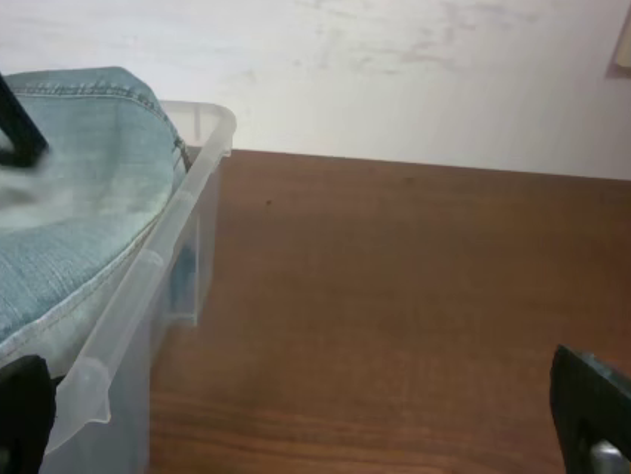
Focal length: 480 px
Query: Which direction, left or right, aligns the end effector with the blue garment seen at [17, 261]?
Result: left
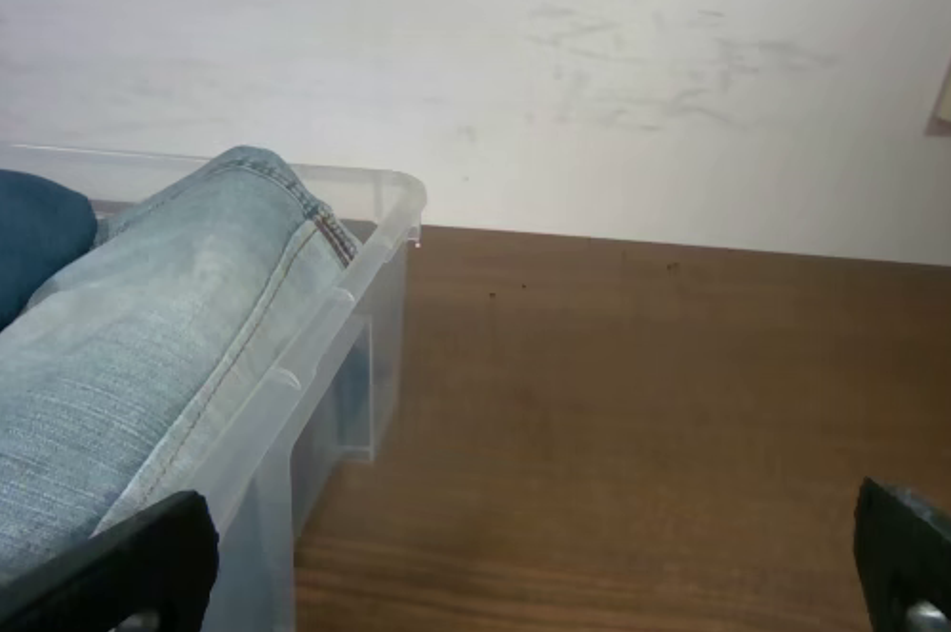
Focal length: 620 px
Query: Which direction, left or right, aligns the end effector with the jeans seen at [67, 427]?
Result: left
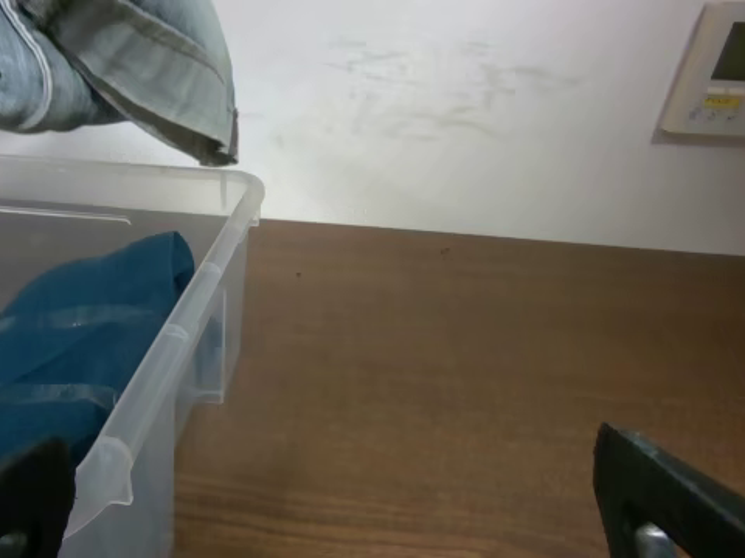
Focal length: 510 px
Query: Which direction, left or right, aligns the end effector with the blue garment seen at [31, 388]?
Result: left
